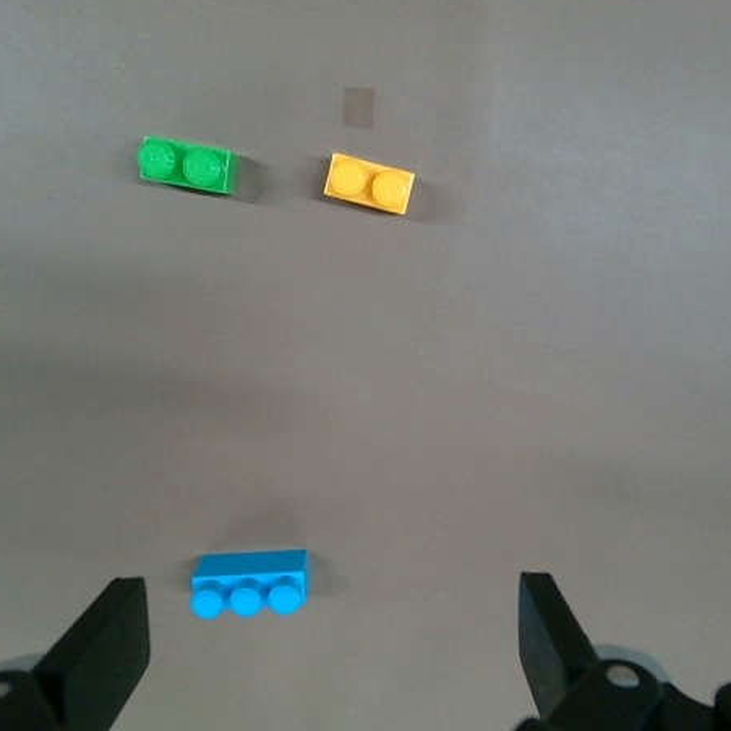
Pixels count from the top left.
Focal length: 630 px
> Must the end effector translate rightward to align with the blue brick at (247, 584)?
no
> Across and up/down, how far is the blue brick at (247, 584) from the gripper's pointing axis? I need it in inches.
left: 3.8 and down: 6.5
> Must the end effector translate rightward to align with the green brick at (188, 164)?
no
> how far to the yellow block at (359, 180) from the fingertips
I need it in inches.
13.3
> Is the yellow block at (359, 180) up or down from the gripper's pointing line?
up
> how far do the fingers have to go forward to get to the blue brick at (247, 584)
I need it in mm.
344
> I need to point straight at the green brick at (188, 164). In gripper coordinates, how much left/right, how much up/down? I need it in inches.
left: 4.8 and up: 6.6
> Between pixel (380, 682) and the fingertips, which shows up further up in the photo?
the fingertips
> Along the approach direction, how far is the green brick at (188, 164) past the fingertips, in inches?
11.4
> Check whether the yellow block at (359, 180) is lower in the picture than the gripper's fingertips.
no
